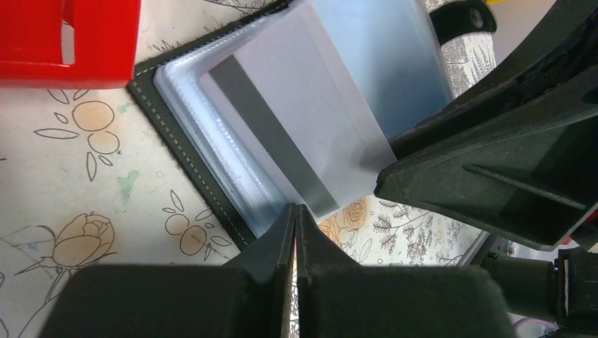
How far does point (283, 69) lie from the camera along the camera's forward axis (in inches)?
4.68

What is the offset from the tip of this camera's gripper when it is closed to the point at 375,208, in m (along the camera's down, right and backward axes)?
(0.009, 0.058, -0.078)

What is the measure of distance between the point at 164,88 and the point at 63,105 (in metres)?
0.034

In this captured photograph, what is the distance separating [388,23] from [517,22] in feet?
1.670

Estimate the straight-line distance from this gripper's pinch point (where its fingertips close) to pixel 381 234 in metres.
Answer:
0.107

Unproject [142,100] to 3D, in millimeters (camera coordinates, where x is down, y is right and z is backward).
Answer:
(-28, -62, -119)

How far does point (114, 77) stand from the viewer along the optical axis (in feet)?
0.280

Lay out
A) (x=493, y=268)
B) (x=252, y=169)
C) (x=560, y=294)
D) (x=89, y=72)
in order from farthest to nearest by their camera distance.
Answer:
(x=493, y=268) → (x=560, y=294) → (x=252, y=169) → (x=89, y=72)

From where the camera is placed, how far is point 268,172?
0.140 meters

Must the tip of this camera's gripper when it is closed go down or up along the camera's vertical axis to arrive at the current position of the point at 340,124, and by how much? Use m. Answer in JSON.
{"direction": "up", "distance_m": 0.039}

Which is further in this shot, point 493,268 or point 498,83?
point 493,268

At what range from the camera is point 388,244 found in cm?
23.5

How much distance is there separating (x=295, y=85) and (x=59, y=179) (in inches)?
3.53

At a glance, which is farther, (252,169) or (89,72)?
(252,169)

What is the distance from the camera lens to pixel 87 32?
74 millimetres

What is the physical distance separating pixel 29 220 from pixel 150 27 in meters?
0.084

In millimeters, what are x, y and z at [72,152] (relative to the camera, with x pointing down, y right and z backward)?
(-7, -78, -103)

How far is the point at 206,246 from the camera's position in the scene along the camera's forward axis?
0.440 ft

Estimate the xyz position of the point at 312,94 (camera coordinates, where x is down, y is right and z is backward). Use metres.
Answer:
(-0.032, 0.005, -0.124)

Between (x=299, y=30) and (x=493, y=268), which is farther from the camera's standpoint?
(x=493, y=268)

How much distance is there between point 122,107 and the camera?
115 mm

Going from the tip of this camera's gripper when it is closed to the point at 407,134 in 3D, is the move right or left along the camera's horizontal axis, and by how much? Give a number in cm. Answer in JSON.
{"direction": "right", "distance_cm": 5.1}

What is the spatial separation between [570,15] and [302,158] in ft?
0.417

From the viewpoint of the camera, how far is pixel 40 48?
0.237ft

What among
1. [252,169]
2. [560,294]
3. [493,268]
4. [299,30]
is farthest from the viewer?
[493,268]

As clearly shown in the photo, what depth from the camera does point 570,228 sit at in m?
0.121

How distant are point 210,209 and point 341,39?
4.01 inches
